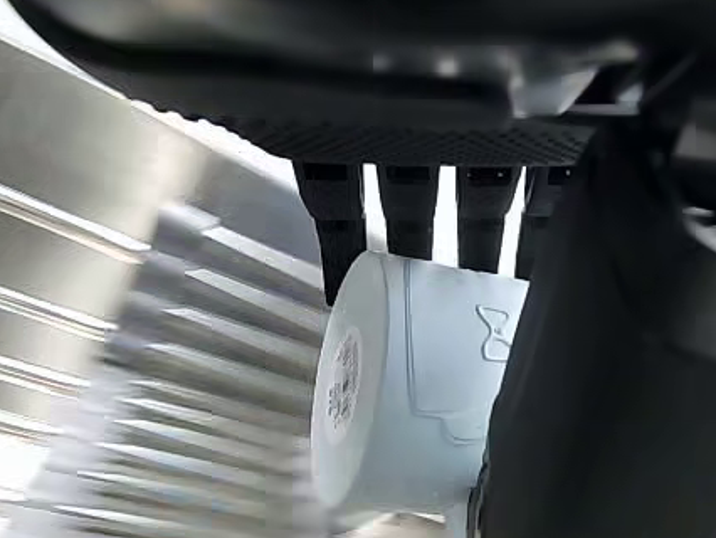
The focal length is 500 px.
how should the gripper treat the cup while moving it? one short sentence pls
Keep a gentle but steady grip around its sides and avoid knocking it on the metal rack.

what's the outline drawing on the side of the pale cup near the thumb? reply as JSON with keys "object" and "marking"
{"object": "pale cup", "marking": "bow-like or hourglass-like line shape"}

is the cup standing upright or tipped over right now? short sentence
It's tipped on its side, with its base facing left.

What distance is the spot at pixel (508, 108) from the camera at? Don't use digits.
five centimetres

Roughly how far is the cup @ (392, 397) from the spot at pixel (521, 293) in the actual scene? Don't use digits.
four centimetres

